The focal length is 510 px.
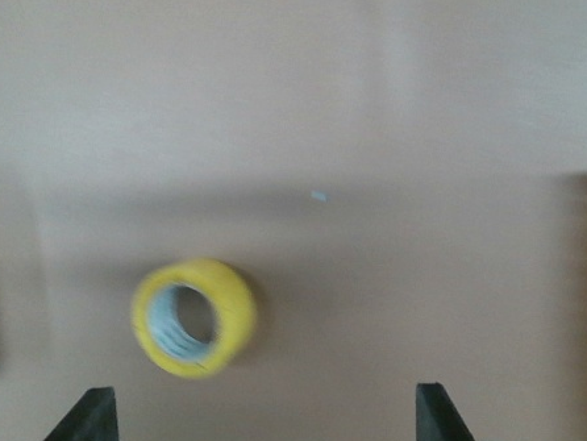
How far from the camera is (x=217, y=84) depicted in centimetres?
49.7

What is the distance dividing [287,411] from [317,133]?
10.98 inches

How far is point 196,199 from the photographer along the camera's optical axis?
51.9 cm

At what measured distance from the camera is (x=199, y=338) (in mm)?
534

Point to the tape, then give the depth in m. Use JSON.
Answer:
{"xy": [232, 312], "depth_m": 0.482}

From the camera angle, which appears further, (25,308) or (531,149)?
(25,308)

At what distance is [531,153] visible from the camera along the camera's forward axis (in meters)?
0.422

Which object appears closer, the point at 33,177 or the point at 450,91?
the point at 450,91

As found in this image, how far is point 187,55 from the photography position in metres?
0.502

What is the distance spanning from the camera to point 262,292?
0.512m

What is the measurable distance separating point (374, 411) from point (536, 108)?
1.023 feet

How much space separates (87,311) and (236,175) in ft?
0.780

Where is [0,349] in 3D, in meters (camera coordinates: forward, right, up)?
(0.619, -0.353, -0.155)

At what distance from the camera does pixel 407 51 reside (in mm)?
444

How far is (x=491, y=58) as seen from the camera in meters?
0.423

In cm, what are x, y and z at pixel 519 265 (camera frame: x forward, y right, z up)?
(43.4, 19.4, -3.8)

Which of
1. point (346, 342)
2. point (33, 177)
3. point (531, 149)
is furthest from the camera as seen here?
point (33, 177)

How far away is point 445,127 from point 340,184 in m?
0.108
